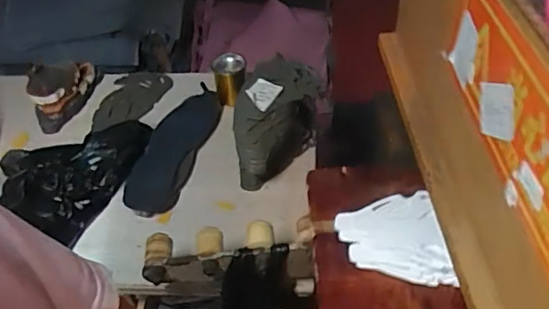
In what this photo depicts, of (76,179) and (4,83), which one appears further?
(4,83)

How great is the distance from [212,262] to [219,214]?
20.0 centimetres

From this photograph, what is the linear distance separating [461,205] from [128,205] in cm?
58.7

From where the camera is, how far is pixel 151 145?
43.50 inches

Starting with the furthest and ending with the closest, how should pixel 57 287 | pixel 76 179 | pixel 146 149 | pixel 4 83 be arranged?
pixel 4 83, pixel 146 149, pixel 76 179, pixel 57 287

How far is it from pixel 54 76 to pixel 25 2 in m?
0.936

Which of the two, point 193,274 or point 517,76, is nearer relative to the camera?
point 517,76

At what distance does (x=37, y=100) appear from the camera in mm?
1156

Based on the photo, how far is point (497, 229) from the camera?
22.44 inches

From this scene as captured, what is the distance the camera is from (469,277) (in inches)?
22.21

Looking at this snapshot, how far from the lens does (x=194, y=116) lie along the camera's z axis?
1.163m

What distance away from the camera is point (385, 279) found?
2.255ft

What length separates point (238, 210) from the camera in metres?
0.970

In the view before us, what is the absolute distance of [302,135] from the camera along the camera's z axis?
1071 mm

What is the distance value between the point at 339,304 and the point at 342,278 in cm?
3.6

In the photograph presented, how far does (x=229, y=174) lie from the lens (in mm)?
1040

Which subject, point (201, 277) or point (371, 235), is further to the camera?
point (201, 277)

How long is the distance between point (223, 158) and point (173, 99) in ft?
0.759

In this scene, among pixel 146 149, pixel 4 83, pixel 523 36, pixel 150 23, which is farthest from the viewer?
pixel 150 23

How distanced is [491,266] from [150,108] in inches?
33.64

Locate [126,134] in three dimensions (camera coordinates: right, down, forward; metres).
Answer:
(-0.286, -0.039, 1.035)

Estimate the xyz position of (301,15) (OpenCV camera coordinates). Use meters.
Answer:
(0.118, -0.615, 2.369)

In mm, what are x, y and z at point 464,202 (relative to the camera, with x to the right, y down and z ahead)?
(221, 56, 622)
